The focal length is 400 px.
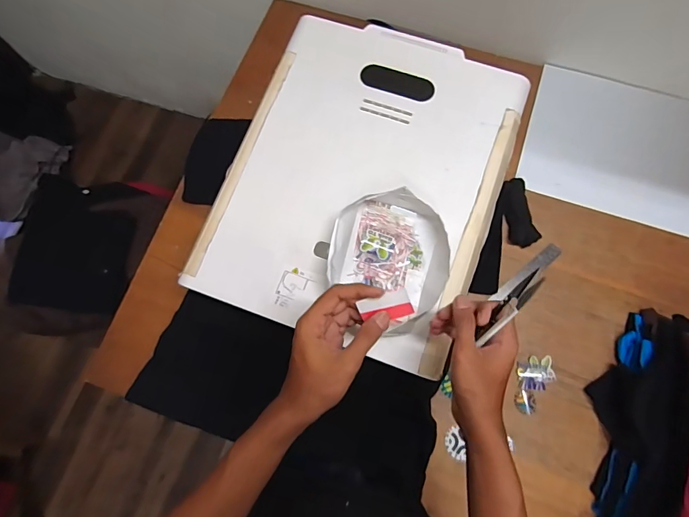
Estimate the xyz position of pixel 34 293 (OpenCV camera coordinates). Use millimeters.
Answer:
(-766, 86, 1001)

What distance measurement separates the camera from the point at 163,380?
68.7 centimetres

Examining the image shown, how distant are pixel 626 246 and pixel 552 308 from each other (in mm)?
185

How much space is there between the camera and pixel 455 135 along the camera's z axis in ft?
2.066

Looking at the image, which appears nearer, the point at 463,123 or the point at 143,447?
the point at 463,123

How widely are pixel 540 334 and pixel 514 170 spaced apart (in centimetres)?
31.8

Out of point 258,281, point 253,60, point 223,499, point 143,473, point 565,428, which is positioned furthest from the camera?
point 143,473

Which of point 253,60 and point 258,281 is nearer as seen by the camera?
point 258,281

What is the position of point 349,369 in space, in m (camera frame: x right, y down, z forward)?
(0.005, 0.107, 0.391)

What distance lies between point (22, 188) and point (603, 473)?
2149mm

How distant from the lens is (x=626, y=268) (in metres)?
0.728

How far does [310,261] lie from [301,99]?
274 millimetres

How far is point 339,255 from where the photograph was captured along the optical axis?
550mm

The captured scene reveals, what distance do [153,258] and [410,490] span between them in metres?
0.607

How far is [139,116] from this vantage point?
1.812 meters

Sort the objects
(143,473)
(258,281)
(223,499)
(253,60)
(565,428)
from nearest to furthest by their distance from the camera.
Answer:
(223,499) < (258,281) < (565,428) < (253,60) < (143,473)

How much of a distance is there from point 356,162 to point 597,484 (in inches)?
25.41

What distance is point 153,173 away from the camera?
1795 millimetres

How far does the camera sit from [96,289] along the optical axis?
106.0 centimetres

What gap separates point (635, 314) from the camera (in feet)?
2.354

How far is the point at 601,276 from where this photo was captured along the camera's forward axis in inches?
28.51

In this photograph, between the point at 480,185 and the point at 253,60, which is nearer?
the point at 480,185

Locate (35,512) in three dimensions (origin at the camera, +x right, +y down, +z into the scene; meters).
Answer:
(-1.031, 0.848, 1.350)
